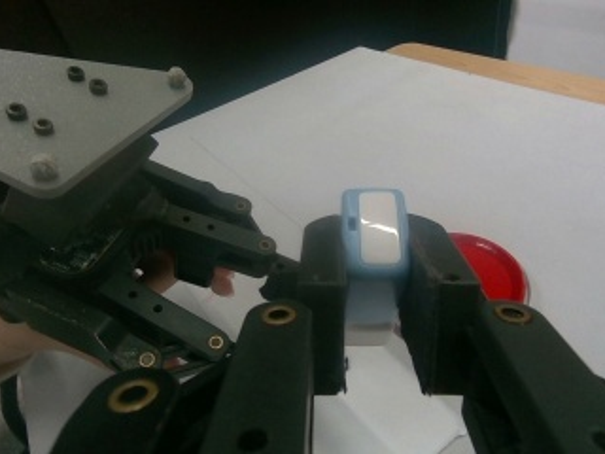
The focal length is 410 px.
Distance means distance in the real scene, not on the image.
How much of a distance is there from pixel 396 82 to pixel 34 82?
43.2 centimetres

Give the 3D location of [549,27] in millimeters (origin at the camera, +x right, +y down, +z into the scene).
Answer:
(899, -728, 1419)

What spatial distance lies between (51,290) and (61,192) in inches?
1.86

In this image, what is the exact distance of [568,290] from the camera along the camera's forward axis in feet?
0.73

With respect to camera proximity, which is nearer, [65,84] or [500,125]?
[65,84]

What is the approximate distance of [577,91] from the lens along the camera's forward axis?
0.42 meters

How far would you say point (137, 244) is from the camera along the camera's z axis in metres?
0.17

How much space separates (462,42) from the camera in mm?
1317

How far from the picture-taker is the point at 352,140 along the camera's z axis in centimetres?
39.9

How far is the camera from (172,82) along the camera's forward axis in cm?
13.3

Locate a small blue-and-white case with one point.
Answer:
(373,235)

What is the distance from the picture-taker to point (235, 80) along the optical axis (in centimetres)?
105.2

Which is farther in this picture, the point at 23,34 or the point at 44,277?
the point at 23,34

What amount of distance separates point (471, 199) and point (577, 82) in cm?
27.6

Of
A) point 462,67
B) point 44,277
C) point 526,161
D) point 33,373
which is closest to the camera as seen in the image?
point 44,277

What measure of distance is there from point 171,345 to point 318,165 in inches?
10.24

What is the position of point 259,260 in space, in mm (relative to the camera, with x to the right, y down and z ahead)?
(-17, 14, 171)

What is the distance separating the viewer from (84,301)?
145mm
